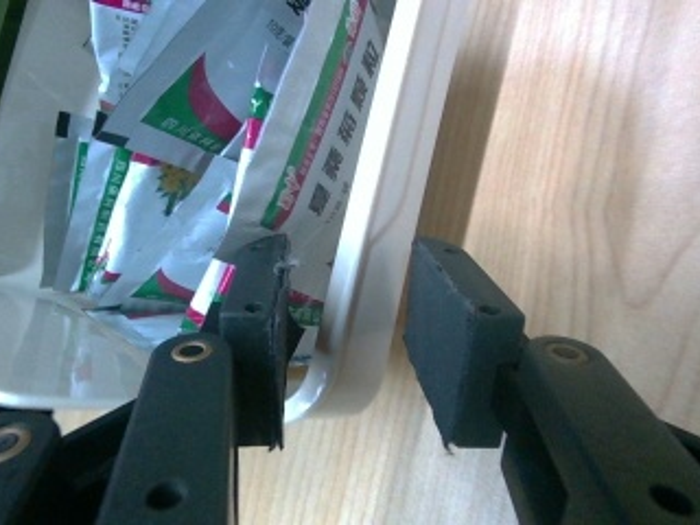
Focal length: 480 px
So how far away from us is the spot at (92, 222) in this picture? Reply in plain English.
17.6cm from the camera.
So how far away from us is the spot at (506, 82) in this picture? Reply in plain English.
14.9cm from the camera.
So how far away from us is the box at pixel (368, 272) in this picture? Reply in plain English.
8.6cm from the camera.
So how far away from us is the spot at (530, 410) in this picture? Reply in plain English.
6.8cm from the camera.
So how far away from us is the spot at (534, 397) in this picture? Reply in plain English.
6.8cm from the camera.
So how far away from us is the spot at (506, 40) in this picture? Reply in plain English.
15.2cm from the camera.
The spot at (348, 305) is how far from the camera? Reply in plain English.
Approximately 8.5cm.
